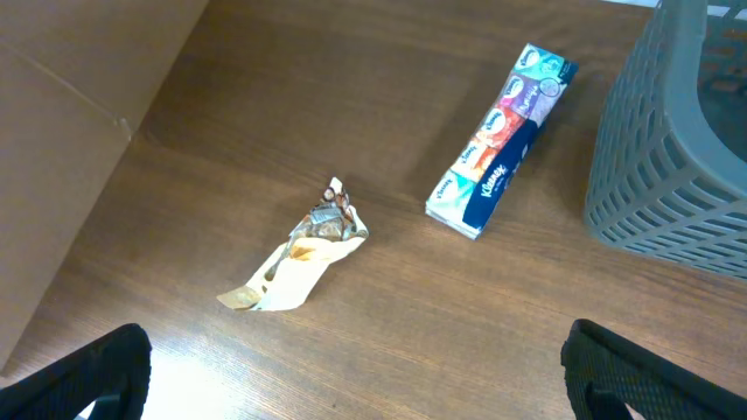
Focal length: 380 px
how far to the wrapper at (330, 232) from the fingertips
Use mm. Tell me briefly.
approx 359 mm

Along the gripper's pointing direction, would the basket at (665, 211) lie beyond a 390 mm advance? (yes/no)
No

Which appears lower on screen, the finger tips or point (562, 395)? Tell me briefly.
In the image, point (562, 395) appears lower than the finger tips.

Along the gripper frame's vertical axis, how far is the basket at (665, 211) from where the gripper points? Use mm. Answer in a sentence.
Shift 58 mm down.

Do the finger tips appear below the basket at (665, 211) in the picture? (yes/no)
Yes.

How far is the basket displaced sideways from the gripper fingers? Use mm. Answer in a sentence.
It comes to 228 mm right.

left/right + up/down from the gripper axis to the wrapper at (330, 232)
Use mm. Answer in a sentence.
It's 52 mm left and 149 mm down.

